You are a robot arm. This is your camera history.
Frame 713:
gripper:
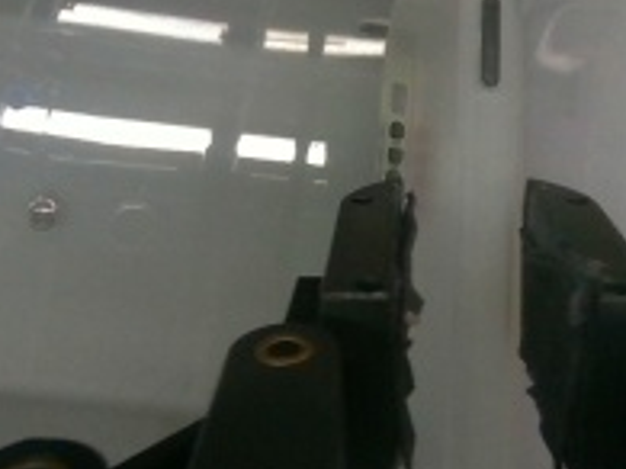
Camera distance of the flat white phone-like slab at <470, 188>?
around 93mm

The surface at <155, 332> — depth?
around 174mm

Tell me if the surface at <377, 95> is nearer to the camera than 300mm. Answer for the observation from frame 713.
yes

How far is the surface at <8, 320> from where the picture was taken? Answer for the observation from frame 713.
around 176mm

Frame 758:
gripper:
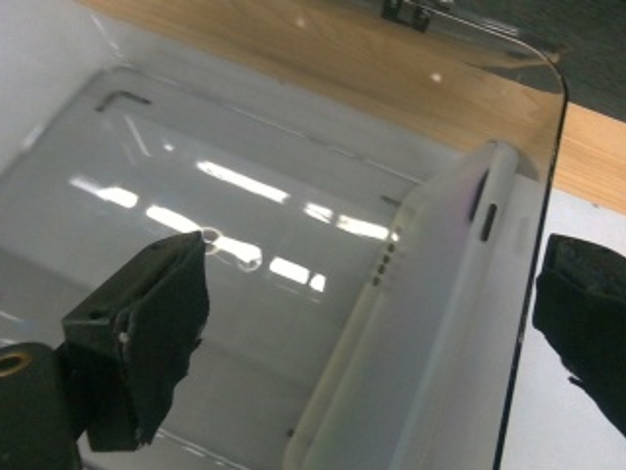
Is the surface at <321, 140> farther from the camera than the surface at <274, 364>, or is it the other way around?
the surface at <321, 140>

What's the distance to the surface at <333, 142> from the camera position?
around 244mm

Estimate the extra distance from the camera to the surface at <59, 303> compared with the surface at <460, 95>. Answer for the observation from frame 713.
around 80mm

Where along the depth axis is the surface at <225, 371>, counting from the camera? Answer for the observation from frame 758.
around 189mm

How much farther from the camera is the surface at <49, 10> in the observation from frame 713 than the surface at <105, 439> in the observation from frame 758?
120mm

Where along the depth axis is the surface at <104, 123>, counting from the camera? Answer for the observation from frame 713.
around 185mm

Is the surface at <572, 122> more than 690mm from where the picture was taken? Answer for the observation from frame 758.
no

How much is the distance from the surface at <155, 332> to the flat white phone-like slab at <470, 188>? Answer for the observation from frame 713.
around 105mm

